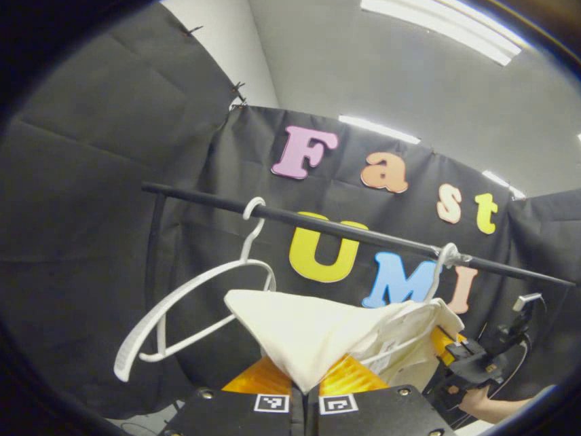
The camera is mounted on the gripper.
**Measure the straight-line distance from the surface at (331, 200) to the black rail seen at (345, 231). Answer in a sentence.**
My estimate is 76.4 centimetres.

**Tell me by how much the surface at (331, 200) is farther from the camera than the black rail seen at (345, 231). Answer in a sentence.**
Depth difference is 74.5 centimetres.

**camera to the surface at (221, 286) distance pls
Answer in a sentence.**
The camera is 89.4 centimetres from the surface at (221, 286).

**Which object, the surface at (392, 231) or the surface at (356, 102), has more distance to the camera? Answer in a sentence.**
My answer is the surface at (356, 102).

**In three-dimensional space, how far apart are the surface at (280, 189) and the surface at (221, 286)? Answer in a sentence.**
I get 60.0 centimetres.

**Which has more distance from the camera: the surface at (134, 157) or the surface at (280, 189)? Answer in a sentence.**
The more distant is the surface at (280, 189).

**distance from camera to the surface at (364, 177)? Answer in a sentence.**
I'd say 104.6 centimetres.

